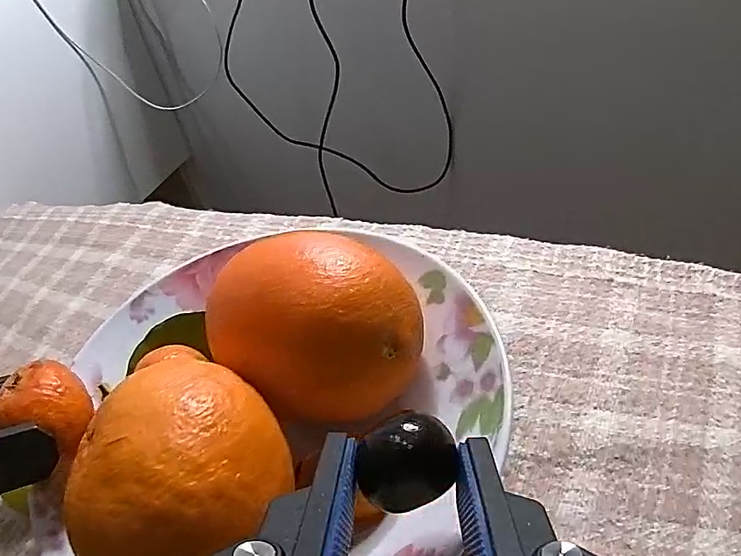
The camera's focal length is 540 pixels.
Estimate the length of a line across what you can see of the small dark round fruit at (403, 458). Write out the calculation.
True span ≈ 2.1 cm
Opposite edges: (385, 421), (426, 504)
Apparent span = √((426 − 385)² + (504 − 421)²) = 93 px
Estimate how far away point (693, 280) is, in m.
0.213
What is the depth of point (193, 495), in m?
0.109
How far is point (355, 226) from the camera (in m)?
0.285
